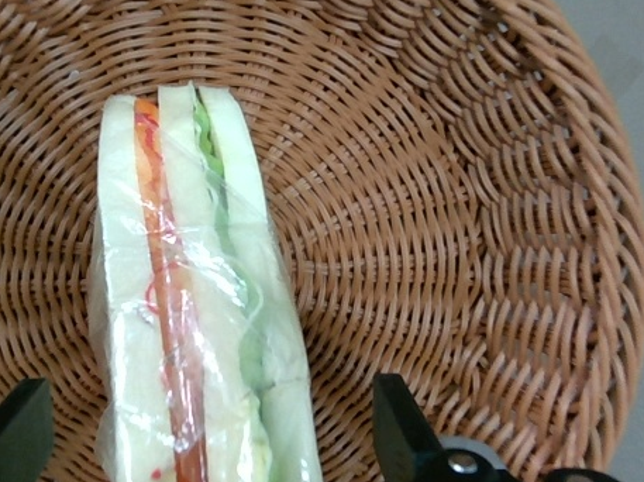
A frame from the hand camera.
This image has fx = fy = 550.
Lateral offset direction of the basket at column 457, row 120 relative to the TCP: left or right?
To line up with the basket at column 457, row 120, the gripper must shift right.
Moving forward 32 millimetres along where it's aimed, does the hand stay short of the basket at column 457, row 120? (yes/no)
yes
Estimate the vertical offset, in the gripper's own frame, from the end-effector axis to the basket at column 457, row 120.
For the arm to point straight at the basket at column 457, row 120, its up/down shift in the tool frame is 68 millimetres up.
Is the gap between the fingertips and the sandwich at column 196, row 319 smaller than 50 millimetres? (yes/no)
yes
